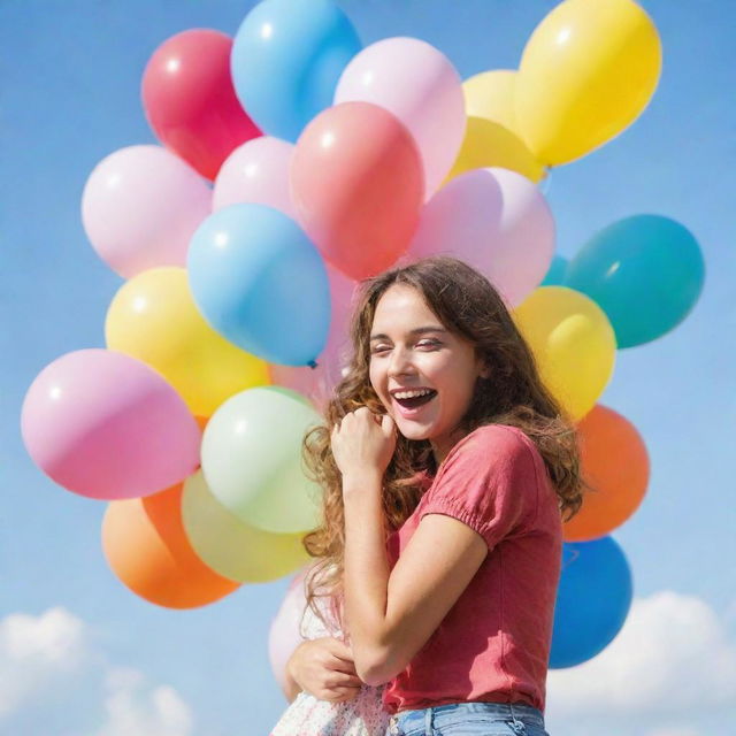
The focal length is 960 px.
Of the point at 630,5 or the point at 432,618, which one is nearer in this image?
the point at 432,618

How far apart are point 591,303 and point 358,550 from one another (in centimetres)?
252

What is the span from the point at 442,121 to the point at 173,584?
2199 mm

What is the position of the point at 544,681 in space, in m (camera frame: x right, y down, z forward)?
(0.29, 0.52, 1.59)

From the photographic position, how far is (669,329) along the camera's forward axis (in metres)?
4.21

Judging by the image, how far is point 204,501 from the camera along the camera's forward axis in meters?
3.76

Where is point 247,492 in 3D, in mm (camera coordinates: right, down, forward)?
(-434, 450, 3451)

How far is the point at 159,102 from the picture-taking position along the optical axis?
443cm

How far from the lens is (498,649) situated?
1.51 m

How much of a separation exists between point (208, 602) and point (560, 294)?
201 cm

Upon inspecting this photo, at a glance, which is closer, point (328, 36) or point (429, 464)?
point (429, 464)

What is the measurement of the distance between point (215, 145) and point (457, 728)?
11.6 ft

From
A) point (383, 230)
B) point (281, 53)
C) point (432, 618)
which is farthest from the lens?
point (281, 53)

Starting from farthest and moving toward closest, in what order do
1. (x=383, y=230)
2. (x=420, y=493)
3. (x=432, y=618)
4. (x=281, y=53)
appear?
(x=281, y=53)
(x=383, y=230)
(x=420, y=493)
(x=432, y=618)

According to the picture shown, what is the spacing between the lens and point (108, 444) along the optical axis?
138 inches

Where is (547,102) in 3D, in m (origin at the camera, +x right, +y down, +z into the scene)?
(0.76, -1.12, 4.04)

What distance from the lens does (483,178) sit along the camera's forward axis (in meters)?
3.65

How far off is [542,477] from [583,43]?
2.79m

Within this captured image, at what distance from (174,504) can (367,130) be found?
1749mm

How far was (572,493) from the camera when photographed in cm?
190

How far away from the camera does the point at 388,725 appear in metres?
1.67

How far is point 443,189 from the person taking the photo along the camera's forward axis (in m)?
3.75

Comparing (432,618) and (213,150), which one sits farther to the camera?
(213,150)
